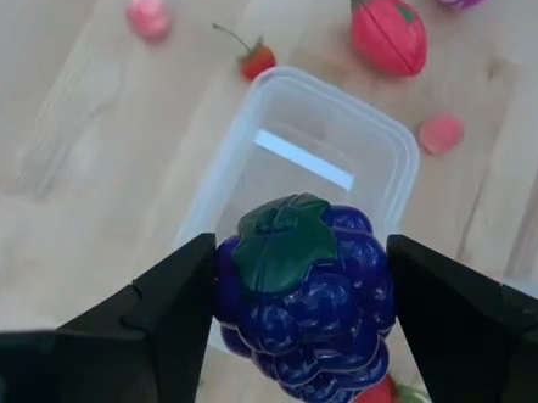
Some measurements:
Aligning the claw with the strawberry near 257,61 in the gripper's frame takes 2.1 cm left and 4.4 cm up.
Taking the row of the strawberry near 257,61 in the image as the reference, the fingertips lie below it.
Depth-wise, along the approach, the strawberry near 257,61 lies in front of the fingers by 20.0 cm.
